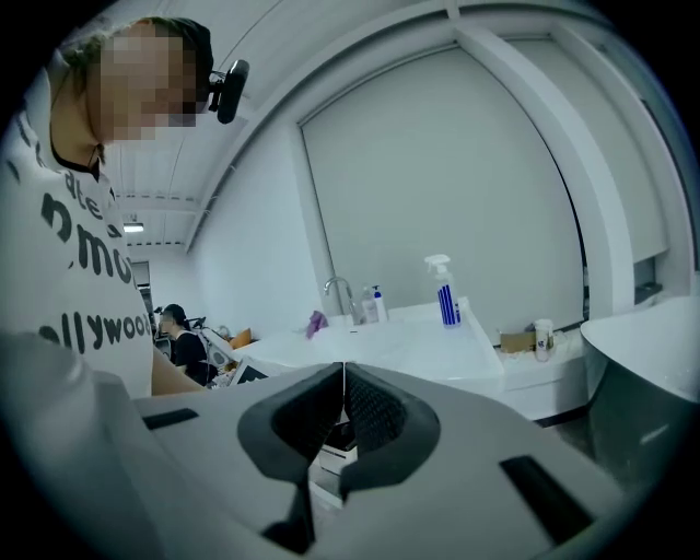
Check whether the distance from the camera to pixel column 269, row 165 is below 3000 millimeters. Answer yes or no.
Yes.
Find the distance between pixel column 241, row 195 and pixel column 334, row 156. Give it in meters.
I'd say 1.113 meters.
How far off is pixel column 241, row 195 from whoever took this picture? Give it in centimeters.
145.0 centimeters, roughly.
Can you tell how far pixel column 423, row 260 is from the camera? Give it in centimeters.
Around 83.8 centimeters.
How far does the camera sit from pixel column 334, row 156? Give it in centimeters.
Roughly 102.6 centimeters.
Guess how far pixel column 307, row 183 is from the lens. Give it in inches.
About 43.7 inches.
